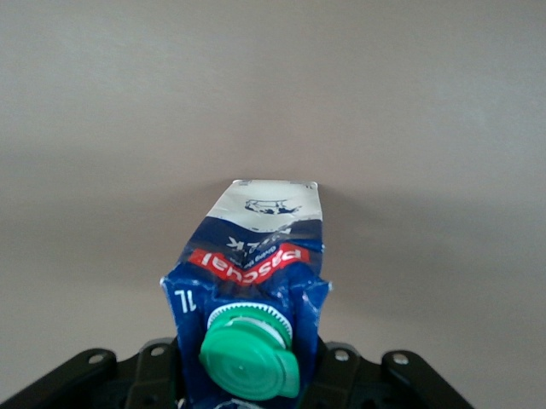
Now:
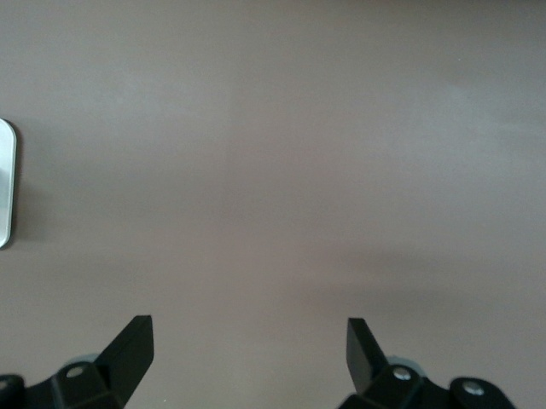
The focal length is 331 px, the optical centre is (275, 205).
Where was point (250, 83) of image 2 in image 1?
[285, 41]
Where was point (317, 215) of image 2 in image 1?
[392, 274]
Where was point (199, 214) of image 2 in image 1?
hidden
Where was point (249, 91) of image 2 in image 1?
[283, 56]
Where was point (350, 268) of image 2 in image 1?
[437, 358]
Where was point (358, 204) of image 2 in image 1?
[463, 260]
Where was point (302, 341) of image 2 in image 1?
out of view
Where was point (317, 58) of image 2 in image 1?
out of view
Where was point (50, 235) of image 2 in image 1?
out of view
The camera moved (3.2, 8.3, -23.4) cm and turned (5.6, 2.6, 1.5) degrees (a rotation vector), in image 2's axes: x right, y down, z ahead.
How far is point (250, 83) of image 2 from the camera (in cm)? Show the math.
Match in image 1: (285, 41)
Lens distortion: small
Corrected for the turn = (285, 41) rotated by (-5.6, -2.6, -1.5) degrees = (266, 80)
Shift in x = 266 - 250 = 16 px
Pixels from centre = 266 - 275 = -9 px
Depth = (focal length * move right - pixels from centre * move ahead) / shift = (331 * 3.2 - (-9) * (-23.4)) / 16 = (1059.2 - 210.6) / 16 = 848.6 / 16 = 53.0 cm
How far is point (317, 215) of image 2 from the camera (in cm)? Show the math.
Match in image 1: (392, 274)
Lens distortion: small
Corrected for the turn = (392, 274) rotated by (-5.6, -2.6, -1.5) degrees = (380, 304)
Shift in y = 304 - 215 = 89 px
Pixels from centre = 304 - 205 = 99 px
Depth = (focal length * move down - pixels from centre * move ahead) / shift = (331 * 8.3 - 99 * (-23.4)) / 89 = (2747.3 - (-2316.6)) / 89 = 5063.9 / 89 = 56.9 cm
